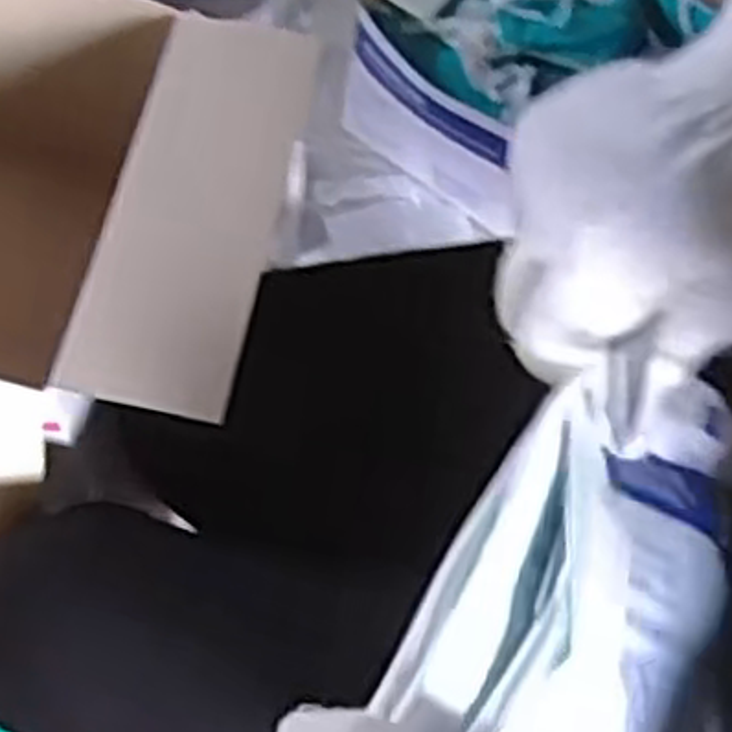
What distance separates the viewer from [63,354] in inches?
19.22

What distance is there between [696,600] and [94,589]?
0.248 meters

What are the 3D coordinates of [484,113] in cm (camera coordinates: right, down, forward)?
(9.5, -20.6, 102.4)

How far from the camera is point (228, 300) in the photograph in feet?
1.701

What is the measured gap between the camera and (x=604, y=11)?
105.6 centimetres

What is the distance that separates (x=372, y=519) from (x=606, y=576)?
19.3 cm

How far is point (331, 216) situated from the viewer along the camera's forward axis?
116.3cm

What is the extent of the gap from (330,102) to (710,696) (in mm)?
852

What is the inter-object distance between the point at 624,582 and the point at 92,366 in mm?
218

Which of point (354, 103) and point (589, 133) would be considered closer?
point (589, 133)

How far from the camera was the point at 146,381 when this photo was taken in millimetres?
487

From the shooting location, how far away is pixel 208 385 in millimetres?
492

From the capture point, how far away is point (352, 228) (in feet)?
3.800

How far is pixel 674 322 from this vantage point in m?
0.387

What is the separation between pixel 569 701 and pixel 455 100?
0.710 m

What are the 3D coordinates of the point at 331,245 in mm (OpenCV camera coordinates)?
(-33, -112, 1153)

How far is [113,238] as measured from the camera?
50.9 centimetres

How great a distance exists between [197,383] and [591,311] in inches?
6.92

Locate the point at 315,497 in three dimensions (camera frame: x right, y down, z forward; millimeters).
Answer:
(-24, 59, 567)
